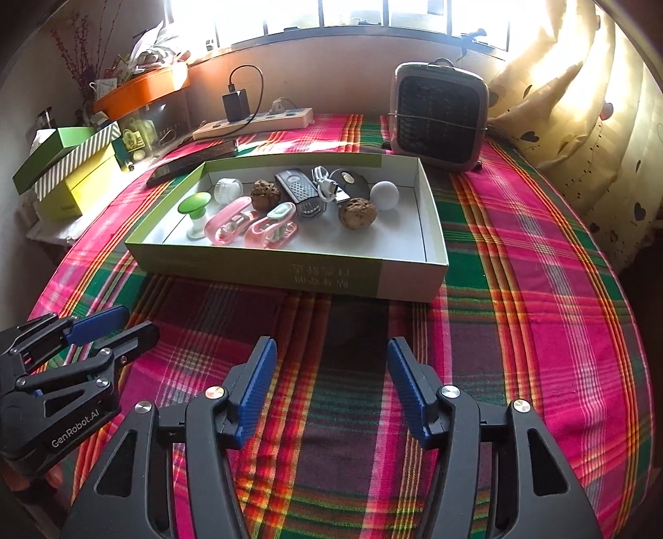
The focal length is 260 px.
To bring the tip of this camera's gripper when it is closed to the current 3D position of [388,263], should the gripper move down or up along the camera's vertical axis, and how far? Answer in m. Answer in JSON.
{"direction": "up", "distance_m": 0.045}

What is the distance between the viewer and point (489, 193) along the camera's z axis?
246 mm

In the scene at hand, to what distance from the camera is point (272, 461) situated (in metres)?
0.101

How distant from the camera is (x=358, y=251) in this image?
7.42 inches

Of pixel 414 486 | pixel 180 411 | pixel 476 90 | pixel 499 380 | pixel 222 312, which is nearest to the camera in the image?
pixel 180 411

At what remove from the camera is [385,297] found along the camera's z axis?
157mm

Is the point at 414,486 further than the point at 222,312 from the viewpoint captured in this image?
No

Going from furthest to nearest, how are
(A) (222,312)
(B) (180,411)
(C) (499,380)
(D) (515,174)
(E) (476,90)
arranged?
(D) (515,174)
(E) (476,90)
(A) (222,312)
(C) (499,380)
(B) (180,411)

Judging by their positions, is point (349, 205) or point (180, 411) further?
point (349, 205)

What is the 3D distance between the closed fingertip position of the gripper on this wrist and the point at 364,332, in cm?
2.8

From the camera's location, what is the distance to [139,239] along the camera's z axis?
0.580ft

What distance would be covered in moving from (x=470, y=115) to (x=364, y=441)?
313mm

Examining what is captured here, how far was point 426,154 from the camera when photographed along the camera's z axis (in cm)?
26.6

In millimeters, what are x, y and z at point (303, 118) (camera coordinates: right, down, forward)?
(-48, -290, 399)

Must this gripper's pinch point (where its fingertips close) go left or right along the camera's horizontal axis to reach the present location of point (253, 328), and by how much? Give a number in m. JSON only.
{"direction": "left", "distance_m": 0.049}

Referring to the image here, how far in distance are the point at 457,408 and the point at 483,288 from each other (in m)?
0.124

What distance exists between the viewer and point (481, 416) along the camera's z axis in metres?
0.064

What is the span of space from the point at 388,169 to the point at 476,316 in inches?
6.47

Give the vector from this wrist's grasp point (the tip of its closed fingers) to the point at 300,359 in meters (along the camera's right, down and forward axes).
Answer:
(-0.018, 0.009, 0.010)

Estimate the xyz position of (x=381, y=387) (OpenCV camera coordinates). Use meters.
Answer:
(0.028, 0.058, 0.126)

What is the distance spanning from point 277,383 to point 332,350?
0.036 m

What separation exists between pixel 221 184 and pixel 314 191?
9.9 cm

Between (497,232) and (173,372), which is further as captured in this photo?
(497,232)

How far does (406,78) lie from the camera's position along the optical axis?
21.3cm

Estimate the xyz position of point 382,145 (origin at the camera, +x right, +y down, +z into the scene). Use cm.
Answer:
(7.7, -19.2, 33.0)

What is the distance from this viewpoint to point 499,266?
173mm

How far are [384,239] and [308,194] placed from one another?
7.3cm
